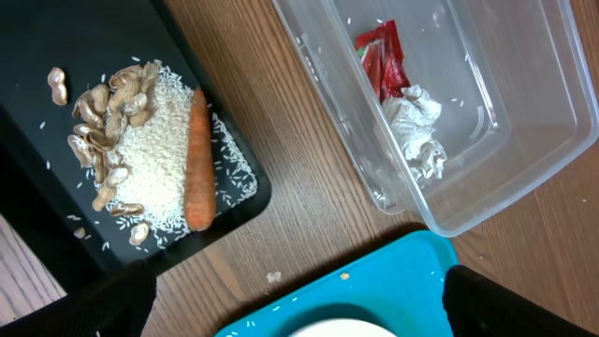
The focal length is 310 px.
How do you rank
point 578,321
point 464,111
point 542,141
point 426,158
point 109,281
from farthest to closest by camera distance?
point 578,321 → point 464,111 → point 542,141 → point 426,158 → point 109,281

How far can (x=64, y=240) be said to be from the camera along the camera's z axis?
260 millimetres

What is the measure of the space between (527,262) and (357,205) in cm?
26.2

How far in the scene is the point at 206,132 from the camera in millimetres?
273

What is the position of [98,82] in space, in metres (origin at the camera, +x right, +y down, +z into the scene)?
(-0.175, -0.075, 0.259)

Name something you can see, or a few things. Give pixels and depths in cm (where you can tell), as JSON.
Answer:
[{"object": "clear tub", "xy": [524, 159]}, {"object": "food scraps", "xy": [132, 151], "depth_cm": 26.7}, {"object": "black tray", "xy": [56, 235], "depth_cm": 25.6}, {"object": "carrot", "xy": [197, 159], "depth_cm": 26.8}, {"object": "napkin", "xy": [416, 132], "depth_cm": 25.8}, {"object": "red wrapper", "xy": [383, 60], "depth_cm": 29.0}]

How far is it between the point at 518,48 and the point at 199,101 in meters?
0.30

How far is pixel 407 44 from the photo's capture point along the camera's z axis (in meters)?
0.32

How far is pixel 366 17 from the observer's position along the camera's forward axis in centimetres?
30.4

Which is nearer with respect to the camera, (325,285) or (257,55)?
(257,55)

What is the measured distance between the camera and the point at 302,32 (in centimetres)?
29.3

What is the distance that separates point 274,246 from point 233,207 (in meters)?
0.06

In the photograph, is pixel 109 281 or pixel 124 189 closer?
pixel 109 281

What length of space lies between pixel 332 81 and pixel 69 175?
25.6 cm

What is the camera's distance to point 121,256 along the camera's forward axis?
0.28m

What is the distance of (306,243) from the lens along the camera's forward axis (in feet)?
1.07

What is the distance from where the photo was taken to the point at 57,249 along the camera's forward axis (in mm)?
251

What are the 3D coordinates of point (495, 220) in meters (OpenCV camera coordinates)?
(0.244, 0.064, 0.380)
